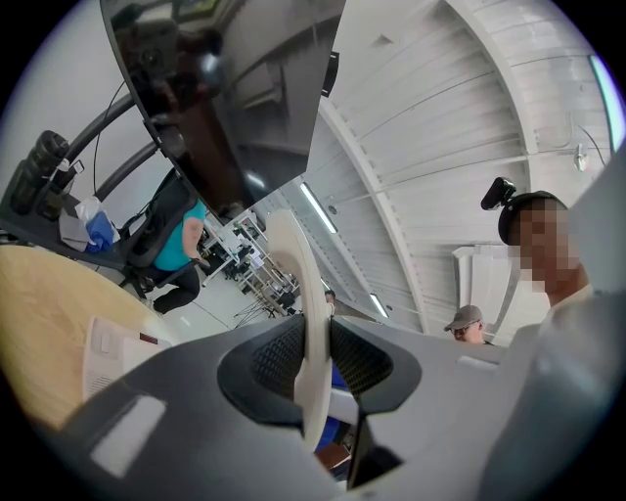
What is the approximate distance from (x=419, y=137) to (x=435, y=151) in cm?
23.5

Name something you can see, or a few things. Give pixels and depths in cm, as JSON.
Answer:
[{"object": "cream-white plastic telephone handset", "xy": [314, 323], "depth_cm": 9.6}]

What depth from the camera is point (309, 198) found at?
273.6 centimetres

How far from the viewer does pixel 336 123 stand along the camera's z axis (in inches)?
62.53

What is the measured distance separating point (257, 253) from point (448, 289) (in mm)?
4676

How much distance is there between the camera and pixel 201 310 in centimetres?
161.5

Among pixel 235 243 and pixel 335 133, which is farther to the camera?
pixel 235 243

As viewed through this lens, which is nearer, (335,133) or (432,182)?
(432,182)

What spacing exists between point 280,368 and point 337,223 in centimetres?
345.4

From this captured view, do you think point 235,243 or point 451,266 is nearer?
point 451,266

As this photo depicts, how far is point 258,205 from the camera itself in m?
4.594

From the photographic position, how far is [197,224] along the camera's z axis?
67.2cm

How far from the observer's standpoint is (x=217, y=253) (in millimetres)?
2658

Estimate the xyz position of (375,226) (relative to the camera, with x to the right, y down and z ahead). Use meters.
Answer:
(1.121, -0.339, 2.640)

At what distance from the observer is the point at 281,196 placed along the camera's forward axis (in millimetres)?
4440

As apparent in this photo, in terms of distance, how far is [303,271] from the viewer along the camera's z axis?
106mm

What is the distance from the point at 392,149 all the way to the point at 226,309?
3.479m

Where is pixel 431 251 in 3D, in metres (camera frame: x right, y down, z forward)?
(1.863, 0.119, 2.002)
